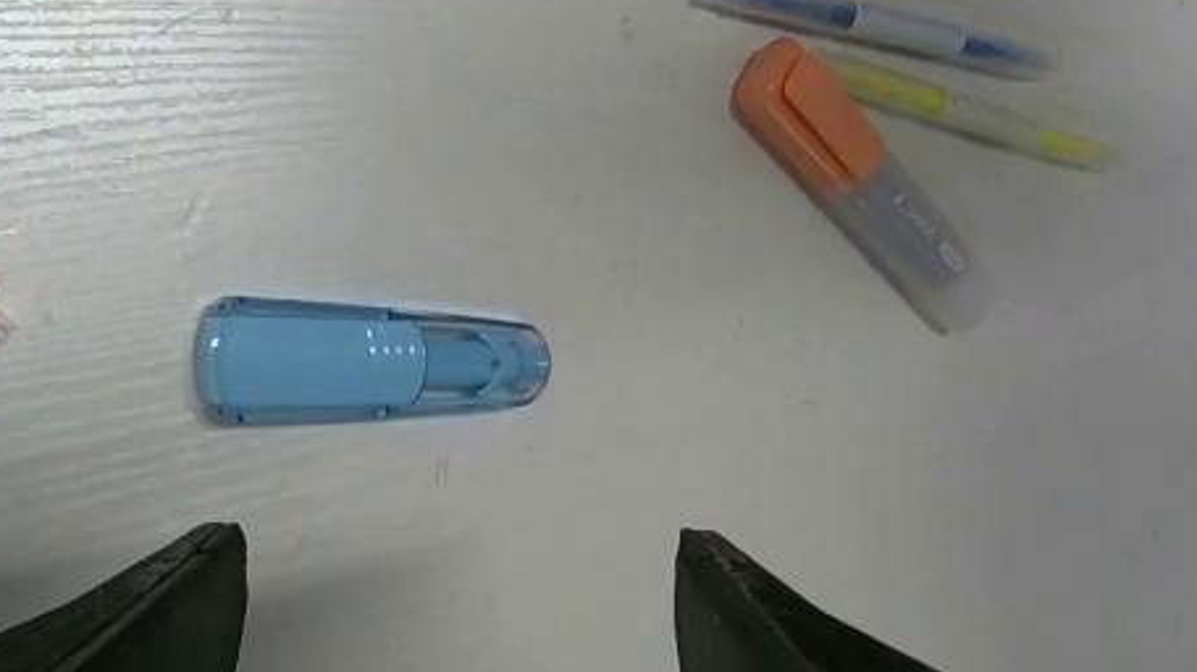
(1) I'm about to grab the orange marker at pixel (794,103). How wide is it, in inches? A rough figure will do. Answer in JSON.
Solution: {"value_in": 1}
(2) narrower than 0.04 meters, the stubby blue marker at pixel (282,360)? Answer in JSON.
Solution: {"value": true}
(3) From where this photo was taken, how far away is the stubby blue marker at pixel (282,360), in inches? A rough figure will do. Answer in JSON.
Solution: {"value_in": 9}
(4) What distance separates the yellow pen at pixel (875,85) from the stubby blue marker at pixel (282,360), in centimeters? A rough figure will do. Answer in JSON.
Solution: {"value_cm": 20}
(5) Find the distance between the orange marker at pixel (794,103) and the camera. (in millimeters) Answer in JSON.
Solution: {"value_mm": 274}
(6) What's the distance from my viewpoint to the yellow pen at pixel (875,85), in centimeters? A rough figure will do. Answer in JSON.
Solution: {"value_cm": 30}
